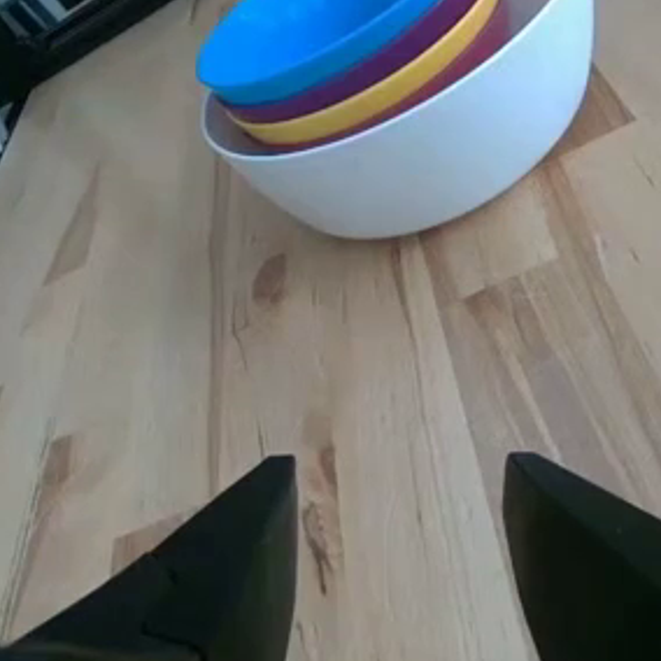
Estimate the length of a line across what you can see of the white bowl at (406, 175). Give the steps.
Physical span: about 12.4 cm
Opposite edges: (267, 196), (592, 6)
Span in pixels = sqrt((592 - 267)^2 + (196 - 6)^2) = 376 px
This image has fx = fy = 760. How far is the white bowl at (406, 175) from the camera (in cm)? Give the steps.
Distance from the camera = focal length * physical span / span in pixels = 760 * 12.4 / 376 = 25.1 cm
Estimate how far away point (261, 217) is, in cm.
35.5
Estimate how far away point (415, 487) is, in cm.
22.2
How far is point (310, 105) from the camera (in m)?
0.248
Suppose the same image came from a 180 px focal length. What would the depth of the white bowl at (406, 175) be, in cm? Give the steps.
Distance from the camera = focal length * physical span / span in pixels = 180 * 12.4 / 376 = 5.9 cm
